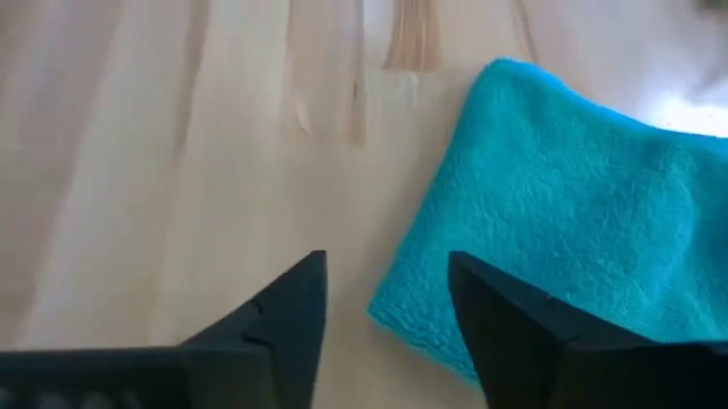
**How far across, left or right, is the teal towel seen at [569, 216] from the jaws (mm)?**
84 millimeters to the right

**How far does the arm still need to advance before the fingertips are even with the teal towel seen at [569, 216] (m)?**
0.059 meters

